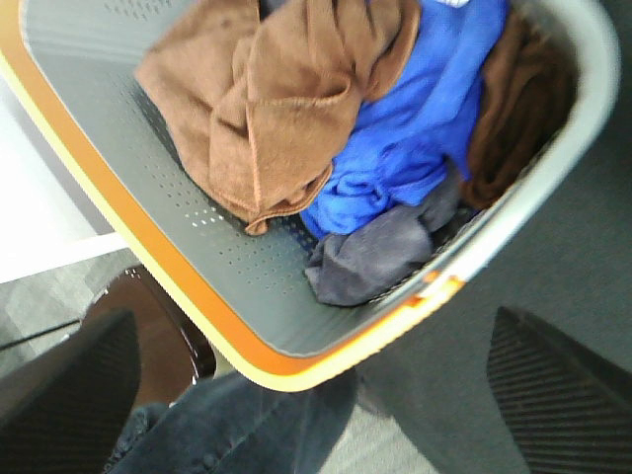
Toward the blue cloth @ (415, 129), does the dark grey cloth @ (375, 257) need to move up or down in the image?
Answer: Up.
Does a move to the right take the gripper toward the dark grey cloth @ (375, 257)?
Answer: Yep.
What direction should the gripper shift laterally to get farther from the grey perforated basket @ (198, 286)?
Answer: Right.
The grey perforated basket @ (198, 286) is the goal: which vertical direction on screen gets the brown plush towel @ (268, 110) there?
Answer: Down.
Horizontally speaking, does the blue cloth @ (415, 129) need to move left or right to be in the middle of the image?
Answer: Left.
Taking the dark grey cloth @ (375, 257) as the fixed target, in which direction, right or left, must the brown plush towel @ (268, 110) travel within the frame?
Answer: Right.
